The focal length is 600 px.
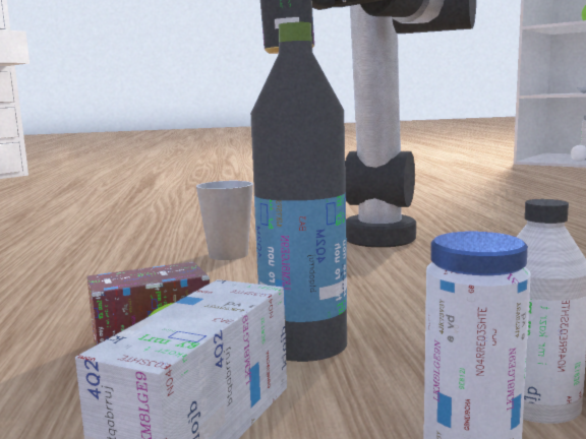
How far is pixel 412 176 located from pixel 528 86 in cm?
120.7

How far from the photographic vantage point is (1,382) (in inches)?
21.38

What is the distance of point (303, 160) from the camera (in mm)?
529

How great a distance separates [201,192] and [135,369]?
1.875 ft

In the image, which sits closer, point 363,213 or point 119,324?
point 119,324

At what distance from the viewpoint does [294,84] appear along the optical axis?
528mm

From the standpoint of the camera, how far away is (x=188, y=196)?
1.55m

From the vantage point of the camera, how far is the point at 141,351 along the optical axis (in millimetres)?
379

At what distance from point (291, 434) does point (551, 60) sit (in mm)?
2067

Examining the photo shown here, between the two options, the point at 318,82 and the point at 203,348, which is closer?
the point at 203,348

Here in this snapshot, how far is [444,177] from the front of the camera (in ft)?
5.72

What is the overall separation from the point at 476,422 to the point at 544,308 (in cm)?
10.6

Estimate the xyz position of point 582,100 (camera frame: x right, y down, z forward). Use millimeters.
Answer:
(1012, -418, 2107)

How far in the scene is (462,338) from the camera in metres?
0.37

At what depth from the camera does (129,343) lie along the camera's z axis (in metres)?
0.39

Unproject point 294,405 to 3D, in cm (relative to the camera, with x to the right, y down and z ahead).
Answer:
(0.1, 15.2, 48.7)
